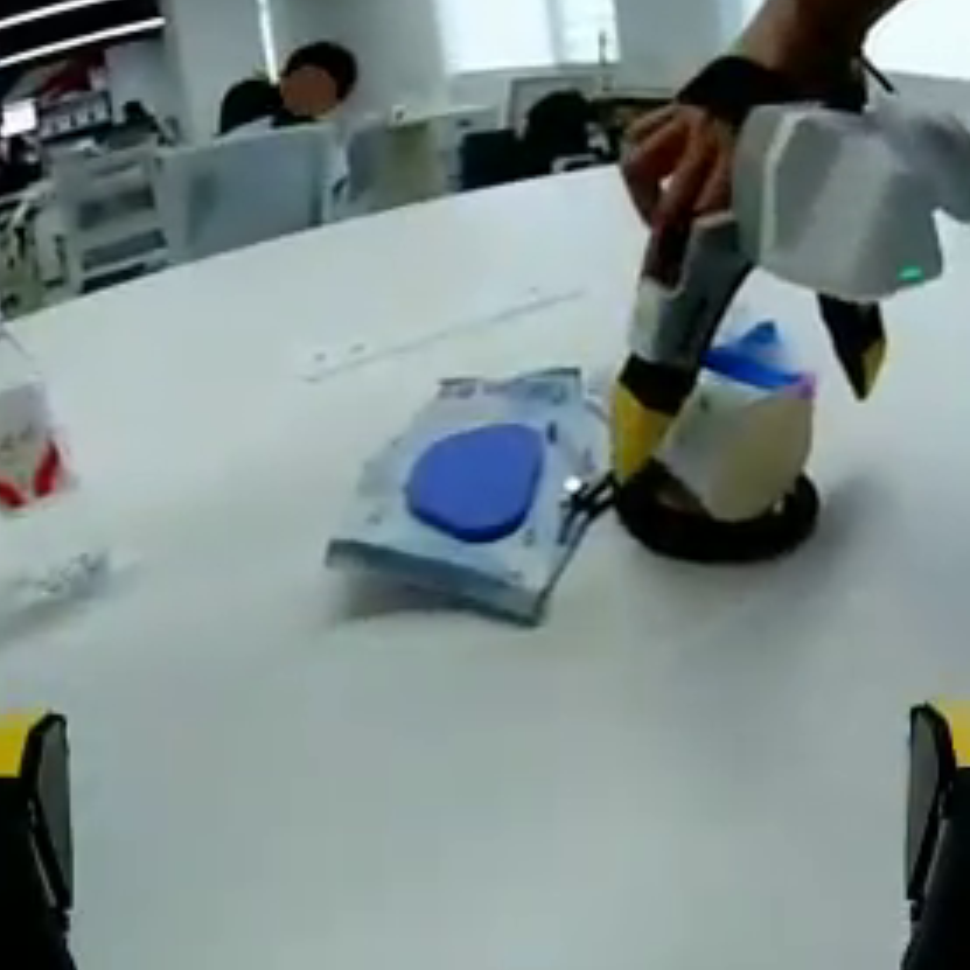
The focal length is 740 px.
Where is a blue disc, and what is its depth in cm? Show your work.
Pixel: (474, 481)
Opposite edges: (407, 483), (537, 483)
Span in the image = 537 − 407 = 130 px
True span ≈ 7.3 cm
Depth = focal length × true span / span in the image = 740 × 7.3 / 130 = 41.6 cm
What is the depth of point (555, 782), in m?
0.246
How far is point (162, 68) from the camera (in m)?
5.792
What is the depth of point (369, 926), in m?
0.198
